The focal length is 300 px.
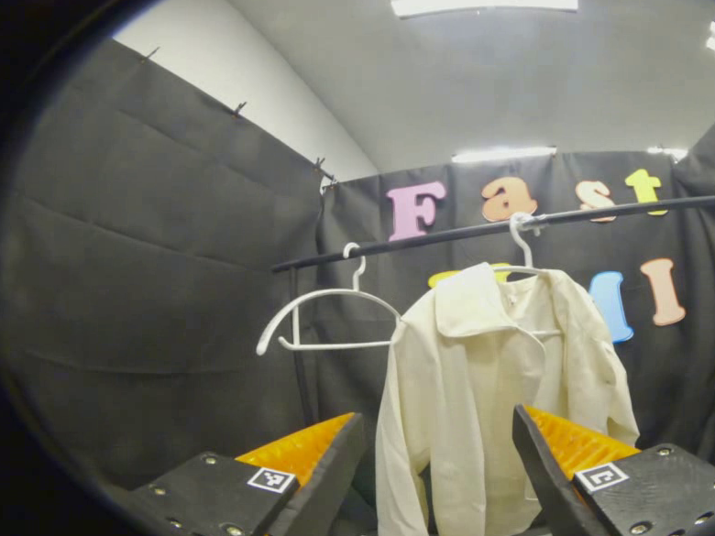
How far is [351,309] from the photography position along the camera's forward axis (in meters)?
1.138

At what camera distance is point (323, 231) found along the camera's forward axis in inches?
57.46

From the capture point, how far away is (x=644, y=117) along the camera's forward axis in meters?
1.334

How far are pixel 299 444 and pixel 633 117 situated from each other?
10.739 ft

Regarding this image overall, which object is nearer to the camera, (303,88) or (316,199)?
(316,199)

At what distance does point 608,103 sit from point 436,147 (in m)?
1.912

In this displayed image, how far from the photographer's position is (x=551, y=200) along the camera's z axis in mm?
1015

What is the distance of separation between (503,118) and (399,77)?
1.135 m

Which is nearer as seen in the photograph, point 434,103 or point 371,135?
point 434,103

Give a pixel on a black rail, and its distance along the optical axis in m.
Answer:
(628, 208), 0.303 m

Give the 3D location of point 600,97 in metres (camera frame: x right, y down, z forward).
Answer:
(1.995, -1.795, 1.480)

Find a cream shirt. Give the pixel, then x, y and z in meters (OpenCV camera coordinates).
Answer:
[472, 355], at (0.129, 0.117, 0.308)

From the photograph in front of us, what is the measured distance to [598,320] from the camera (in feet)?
1.032

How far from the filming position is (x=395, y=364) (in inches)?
11.55

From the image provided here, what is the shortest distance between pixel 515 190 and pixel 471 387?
1.171 meters

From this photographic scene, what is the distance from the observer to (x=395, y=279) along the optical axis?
4.007 feet

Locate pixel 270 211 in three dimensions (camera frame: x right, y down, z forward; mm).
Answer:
(-387, -272, 1221)

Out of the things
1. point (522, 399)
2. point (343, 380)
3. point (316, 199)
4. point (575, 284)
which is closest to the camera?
point (522, 399)

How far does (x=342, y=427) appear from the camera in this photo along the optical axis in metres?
0.136

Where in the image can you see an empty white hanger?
(316, 318)
